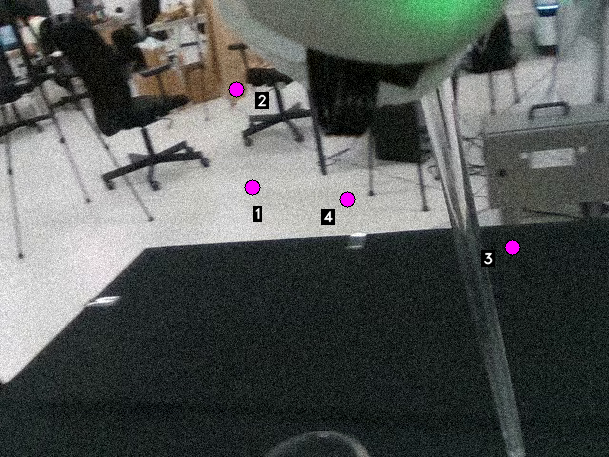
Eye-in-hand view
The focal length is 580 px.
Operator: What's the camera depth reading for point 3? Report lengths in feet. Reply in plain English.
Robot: Somewhere near 2 feet.
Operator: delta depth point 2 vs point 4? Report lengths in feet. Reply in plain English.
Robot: Estimated 3 feet.
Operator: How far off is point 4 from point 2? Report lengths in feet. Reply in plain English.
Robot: Roughly 5 feet in a straight line.
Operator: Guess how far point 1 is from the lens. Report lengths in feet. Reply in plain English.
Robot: The depth is 11 feet.
